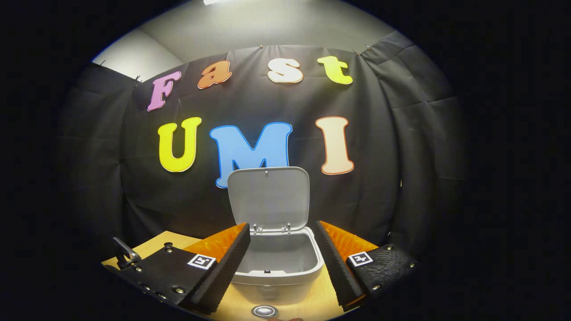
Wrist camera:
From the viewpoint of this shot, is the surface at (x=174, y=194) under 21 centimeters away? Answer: no
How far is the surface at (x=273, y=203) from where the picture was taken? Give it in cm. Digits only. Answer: 33.0
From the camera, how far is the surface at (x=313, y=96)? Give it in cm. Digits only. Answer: 58.5
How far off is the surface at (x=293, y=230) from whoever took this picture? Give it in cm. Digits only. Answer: 33.2
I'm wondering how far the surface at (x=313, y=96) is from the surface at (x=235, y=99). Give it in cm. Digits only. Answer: 35.3
